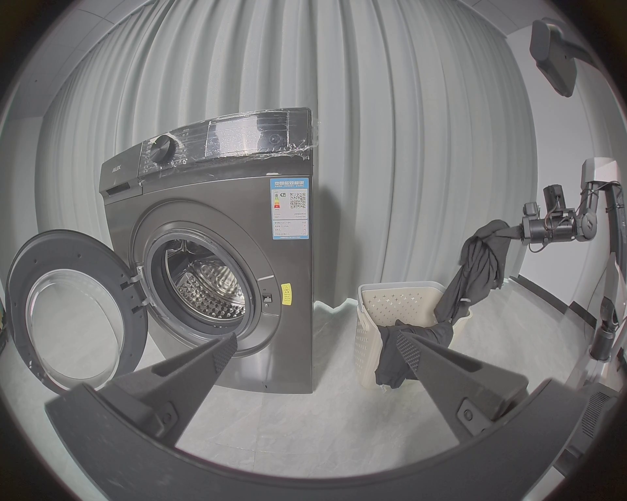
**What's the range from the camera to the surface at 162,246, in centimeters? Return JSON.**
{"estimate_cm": 34.4}

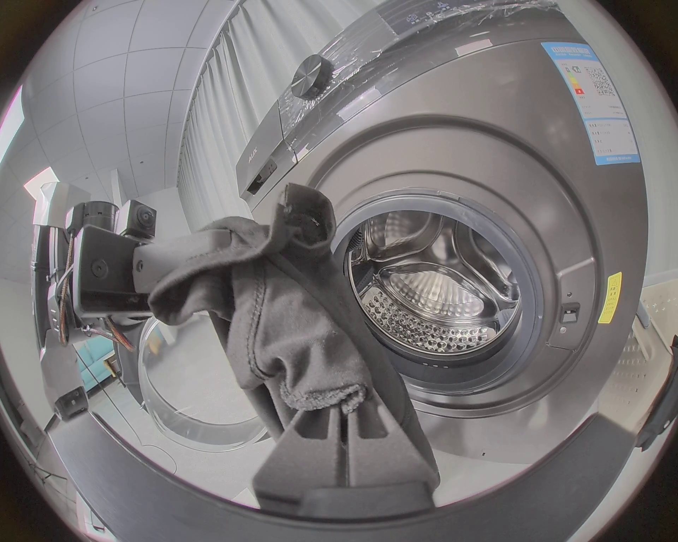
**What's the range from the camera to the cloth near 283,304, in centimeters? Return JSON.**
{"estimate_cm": 7.9}

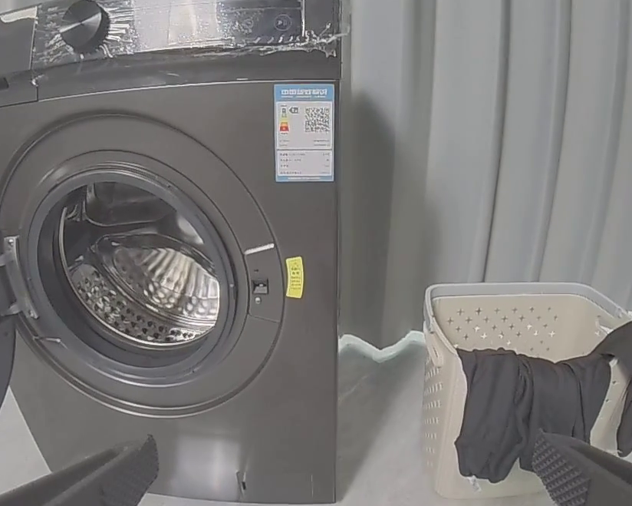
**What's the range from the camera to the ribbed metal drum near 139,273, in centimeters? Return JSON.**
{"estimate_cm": 83.7}

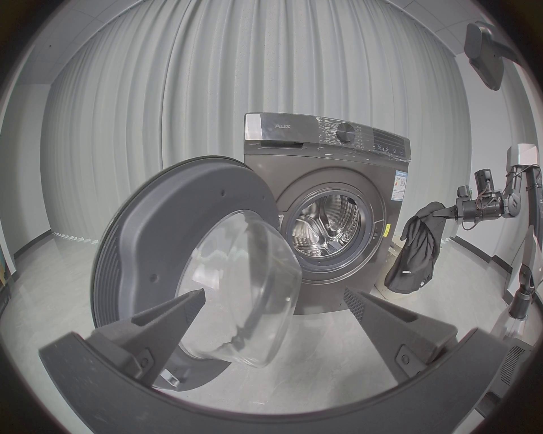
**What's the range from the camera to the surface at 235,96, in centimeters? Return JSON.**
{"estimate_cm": 76.0}

